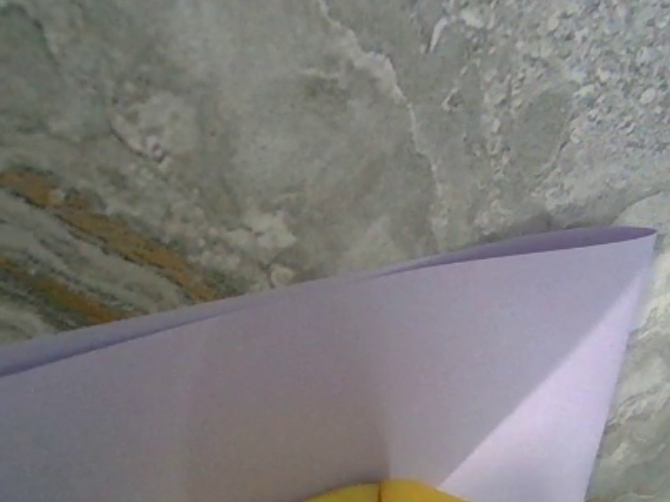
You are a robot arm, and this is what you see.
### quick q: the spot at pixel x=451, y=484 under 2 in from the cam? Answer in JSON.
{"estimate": false}

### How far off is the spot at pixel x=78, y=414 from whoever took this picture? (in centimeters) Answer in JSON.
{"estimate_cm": 6.2}

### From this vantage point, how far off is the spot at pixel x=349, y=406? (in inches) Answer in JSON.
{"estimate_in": 3.2}

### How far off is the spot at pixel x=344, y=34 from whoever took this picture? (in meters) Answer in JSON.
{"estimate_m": 0.065}

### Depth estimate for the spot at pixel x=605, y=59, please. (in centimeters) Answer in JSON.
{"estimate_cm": 8.7}

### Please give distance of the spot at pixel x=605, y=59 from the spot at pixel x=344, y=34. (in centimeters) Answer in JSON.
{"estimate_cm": 4.3}

